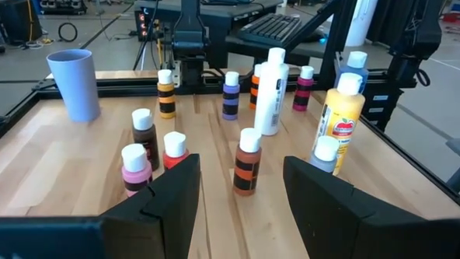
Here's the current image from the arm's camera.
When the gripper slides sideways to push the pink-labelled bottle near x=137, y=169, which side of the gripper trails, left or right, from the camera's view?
Right

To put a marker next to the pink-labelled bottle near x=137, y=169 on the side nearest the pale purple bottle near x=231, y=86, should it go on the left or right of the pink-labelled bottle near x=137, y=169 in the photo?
Right

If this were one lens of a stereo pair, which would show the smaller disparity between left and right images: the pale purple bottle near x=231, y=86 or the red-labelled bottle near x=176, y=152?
The pale purple bottle

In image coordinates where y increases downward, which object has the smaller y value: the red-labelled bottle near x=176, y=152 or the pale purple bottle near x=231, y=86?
The pale purple bottle

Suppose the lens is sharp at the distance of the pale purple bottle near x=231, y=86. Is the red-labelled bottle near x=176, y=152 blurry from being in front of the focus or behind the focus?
In front of the focus

